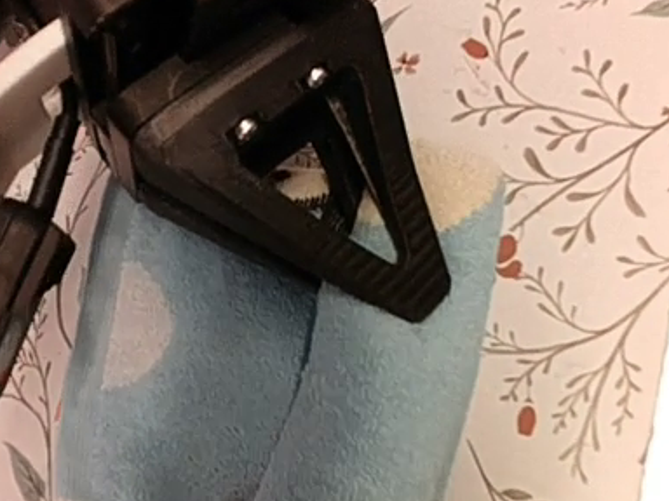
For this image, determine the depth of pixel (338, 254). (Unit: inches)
5.3 in
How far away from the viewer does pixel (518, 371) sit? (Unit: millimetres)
162 mm
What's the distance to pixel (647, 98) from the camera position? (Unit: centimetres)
17.3 cm
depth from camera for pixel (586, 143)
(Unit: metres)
0.176 m
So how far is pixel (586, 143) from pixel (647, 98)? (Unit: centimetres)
2.8 cm
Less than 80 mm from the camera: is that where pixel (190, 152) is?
no
